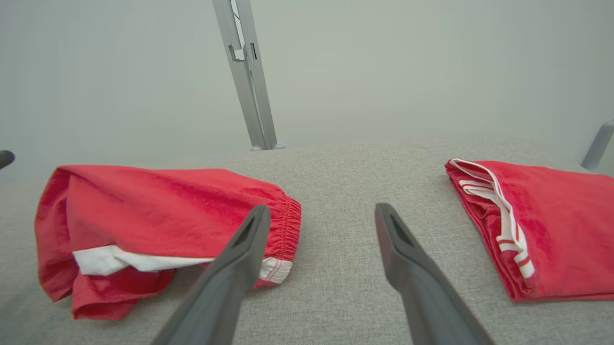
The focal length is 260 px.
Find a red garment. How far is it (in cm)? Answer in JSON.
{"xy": [166, 214], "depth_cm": 19.6}
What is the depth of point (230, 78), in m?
0.660
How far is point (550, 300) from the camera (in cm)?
19.3
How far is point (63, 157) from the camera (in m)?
0.799
